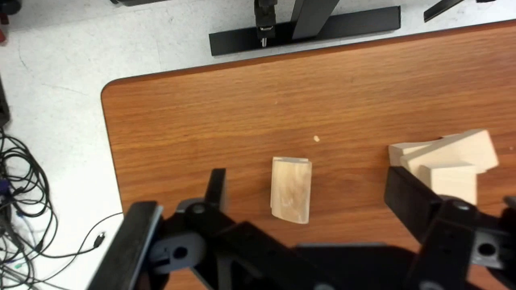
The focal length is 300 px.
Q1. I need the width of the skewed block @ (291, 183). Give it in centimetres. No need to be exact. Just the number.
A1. 3

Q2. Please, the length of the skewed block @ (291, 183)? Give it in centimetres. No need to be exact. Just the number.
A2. 5

